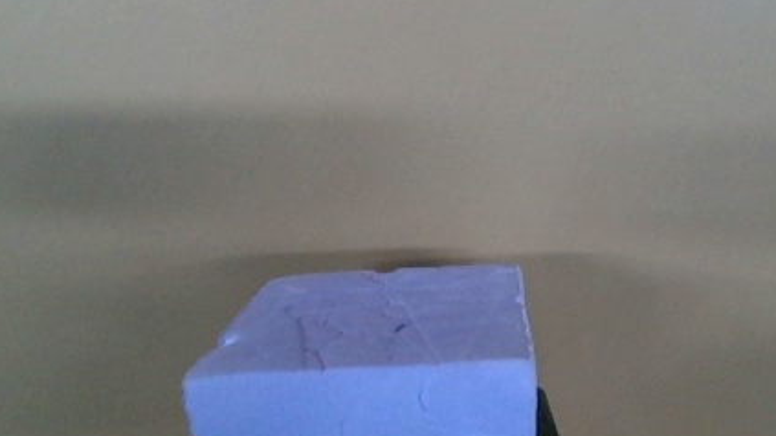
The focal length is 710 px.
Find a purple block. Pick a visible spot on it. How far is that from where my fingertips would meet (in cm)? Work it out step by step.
Where the fingertips would meet: at (389, 416), depth: about 16.4 cm
Purple block: at (364, 403), depth: about 11.3 cm
Forward = object depth - fingertip depth = 11.3 - 16.4 = -5.1 cm
Right of the fingertips: about -0.1 cm
Down from the fingertips: about -2.0 cm
Straight-line distance = sqrt(forward^2 + right^2 + down^2) = sqrt((-5.1)^2 + (-0.1)^2 + (-2.0)^2) = 5.5 cm
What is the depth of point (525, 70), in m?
0.195
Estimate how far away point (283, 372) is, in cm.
11.4
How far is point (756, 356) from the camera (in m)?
0.210
